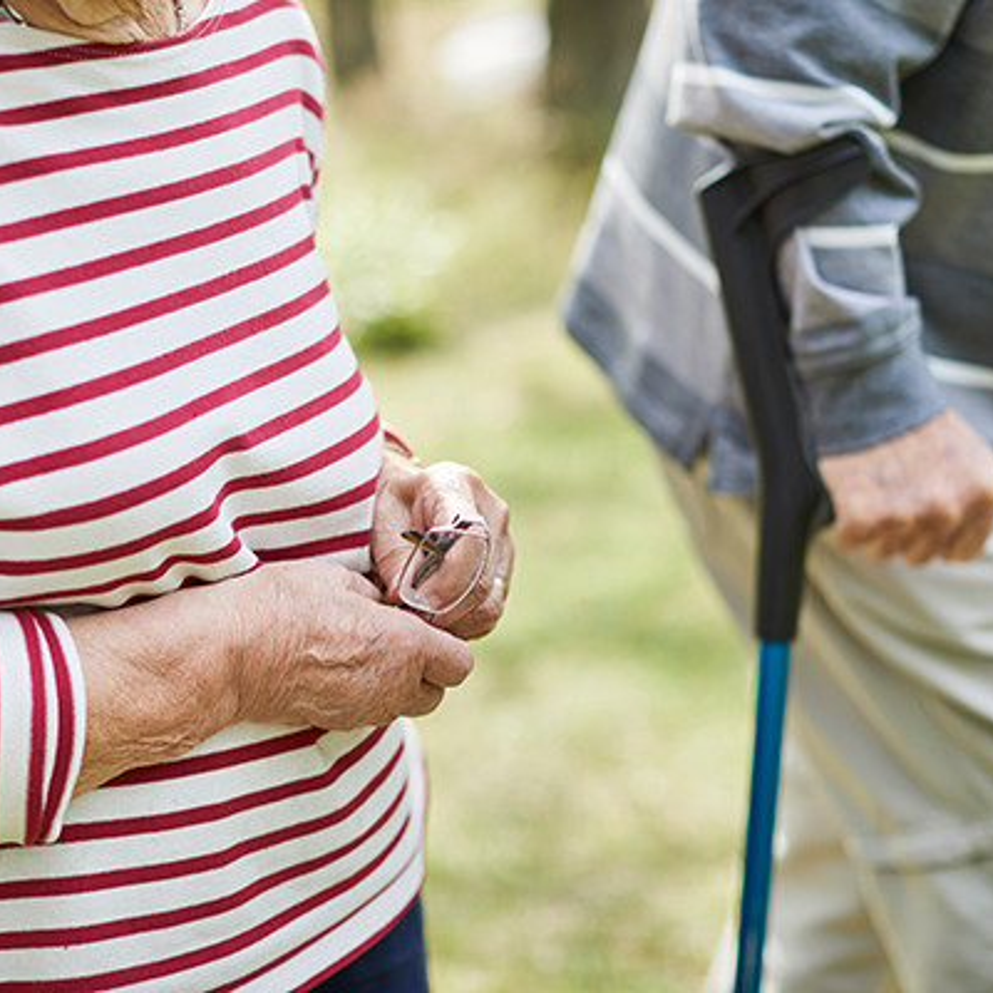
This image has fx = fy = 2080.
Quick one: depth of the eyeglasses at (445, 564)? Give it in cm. Around 94.6 centimetres.
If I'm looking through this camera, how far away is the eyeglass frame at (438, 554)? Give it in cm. Around 94.5 centimetres.
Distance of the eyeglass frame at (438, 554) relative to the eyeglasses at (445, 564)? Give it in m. Around 0.006 metres.
